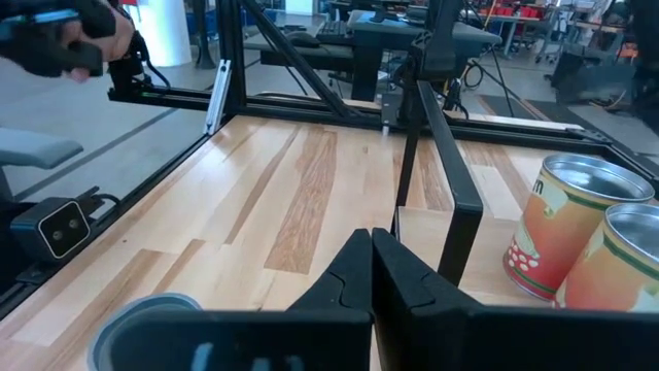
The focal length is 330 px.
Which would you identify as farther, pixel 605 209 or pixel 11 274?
pixel 11 274

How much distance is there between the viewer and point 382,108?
71.1cm

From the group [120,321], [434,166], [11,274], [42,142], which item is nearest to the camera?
[120,321]

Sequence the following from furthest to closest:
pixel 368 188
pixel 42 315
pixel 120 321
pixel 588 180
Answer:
1. pixel 368 188
2. pixel 42 315
3. pixel 588 180
4. pixel 120 321

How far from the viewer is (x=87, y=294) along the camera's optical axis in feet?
0.971

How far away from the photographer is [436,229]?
338mm

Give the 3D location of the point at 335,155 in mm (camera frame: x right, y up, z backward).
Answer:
(4, 58, -576)

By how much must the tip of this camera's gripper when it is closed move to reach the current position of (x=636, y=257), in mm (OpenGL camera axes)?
(150, -18, -65)

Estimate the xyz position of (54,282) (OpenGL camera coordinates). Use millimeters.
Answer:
(-255, -86, -303)

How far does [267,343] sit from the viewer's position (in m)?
0.035

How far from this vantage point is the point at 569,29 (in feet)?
14.842

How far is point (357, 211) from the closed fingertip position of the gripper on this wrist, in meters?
0.328

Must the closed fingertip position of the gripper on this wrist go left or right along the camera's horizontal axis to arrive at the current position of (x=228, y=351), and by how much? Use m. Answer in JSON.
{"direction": "left", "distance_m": 0.022}

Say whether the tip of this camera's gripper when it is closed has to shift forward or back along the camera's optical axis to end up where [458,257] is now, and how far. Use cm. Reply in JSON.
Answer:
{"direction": "forward", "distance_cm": 3.2}

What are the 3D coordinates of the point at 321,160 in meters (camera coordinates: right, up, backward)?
(-0.018, 0.047, -0.554)

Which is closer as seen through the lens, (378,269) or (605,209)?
(378,269)

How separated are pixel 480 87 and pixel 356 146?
4.586 m

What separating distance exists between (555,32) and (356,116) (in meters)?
5.457

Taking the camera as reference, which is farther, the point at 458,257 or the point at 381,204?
the point at 381,204

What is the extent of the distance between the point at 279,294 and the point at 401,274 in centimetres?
26.1

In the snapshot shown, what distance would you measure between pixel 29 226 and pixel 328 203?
12.02 inches

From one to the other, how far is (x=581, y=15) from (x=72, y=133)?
5.924 meters

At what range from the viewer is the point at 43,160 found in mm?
692

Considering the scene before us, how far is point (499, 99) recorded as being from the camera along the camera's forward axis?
4112 millimetres

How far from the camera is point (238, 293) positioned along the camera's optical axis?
12.18 inches

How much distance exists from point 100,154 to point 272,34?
2271mm

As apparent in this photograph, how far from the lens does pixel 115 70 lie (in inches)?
27.69
